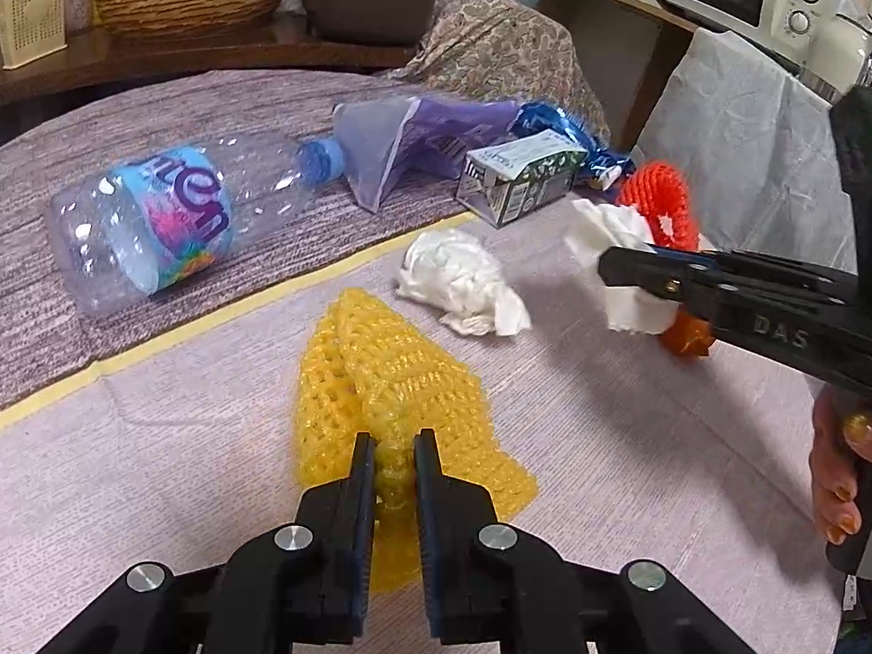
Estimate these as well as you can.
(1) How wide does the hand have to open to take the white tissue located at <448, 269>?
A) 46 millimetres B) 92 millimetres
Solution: A) 46 millimetres
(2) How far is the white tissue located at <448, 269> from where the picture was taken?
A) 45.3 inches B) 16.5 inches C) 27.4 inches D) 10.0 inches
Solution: D) 10.0 inches
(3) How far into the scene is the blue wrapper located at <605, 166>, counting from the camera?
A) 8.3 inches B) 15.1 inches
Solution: B) 15.1 inches
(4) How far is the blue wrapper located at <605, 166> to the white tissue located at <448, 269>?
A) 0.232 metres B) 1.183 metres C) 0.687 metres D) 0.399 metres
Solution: A) 0.232 metres
